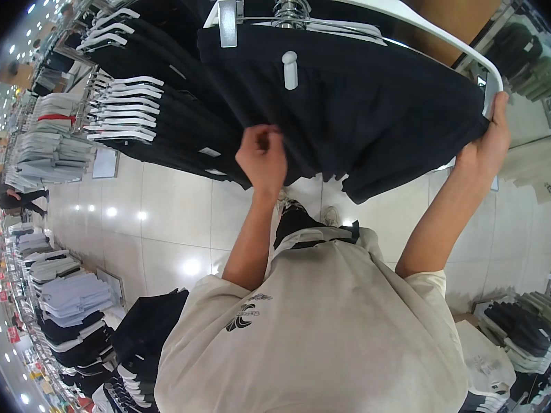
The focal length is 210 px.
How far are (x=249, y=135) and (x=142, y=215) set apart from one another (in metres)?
1.808

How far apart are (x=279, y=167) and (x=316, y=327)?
9.19 inches

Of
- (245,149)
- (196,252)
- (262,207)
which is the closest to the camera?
(245,149)

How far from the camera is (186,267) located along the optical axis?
63.10 inches

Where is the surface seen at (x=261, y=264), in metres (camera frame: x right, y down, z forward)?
(-0.027, 0.111, 0.395)

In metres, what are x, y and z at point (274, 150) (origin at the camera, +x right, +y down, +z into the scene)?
(-0.002, -0.086, 0.320)

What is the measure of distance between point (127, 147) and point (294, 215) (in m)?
0.633

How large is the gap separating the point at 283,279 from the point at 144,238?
1.846 metres

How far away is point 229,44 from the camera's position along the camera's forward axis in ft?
0.584

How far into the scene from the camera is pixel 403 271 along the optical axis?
333 millimetres

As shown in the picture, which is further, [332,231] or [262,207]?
[332,231]

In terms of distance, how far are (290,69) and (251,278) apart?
13.41 inches

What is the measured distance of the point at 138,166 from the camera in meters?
1.700

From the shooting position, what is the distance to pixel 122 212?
179.0cm

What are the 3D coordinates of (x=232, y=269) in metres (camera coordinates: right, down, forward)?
(-0.081, 0.118, 0.381)

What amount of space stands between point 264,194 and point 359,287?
214mm

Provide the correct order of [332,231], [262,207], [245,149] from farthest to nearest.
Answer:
1. [332,231]
2. [262,207]
3. [245,149]

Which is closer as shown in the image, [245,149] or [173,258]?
[245,149]

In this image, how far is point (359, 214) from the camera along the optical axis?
143.0 cm

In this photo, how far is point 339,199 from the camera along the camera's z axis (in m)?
1.426

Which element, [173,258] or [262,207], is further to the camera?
[173,258]

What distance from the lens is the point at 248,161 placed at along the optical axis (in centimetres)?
32.2

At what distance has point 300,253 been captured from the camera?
409mm
